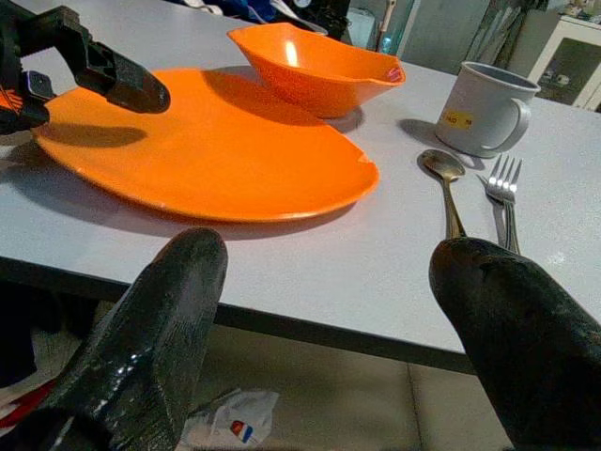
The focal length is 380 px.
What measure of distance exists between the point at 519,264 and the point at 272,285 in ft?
0.429

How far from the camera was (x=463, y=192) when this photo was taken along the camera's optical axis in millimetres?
328

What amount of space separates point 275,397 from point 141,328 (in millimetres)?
865

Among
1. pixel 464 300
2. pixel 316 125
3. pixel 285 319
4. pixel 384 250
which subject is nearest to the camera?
pixel 464 300

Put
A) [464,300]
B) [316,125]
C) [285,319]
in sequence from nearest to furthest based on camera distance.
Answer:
[464,300], [285,319], [316,125]

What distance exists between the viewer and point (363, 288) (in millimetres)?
203

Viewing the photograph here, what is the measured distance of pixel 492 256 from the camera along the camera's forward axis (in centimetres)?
8.1

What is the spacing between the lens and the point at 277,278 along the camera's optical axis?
0.195 meters

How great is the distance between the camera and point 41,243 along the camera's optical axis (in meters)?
0.178

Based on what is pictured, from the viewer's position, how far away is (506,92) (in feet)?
1.181

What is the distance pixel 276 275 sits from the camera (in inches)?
7.72

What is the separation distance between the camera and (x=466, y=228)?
0.279 meters

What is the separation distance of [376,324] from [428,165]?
20.7 cm

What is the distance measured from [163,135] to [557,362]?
0.272m

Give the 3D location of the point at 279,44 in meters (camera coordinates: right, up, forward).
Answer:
(-0.027, 0.206, 0.441)

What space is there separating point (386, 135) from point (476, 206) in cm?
12.7

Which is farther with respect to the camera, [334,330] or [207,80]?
[207,80]

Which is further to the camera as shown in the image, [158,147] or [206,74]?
[206,74]

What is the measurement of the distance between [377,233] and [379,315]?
71mm

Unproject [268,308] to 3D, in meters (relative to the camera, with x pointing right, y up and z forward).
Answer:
(-0.016, -0.041, 0.177)

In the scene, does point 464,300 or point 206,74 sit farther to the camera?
point 206,74

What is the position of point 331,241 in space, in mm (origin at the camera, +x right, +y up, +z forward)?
(17, -12, 231)

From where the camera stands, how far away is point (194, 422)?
0.759 meters
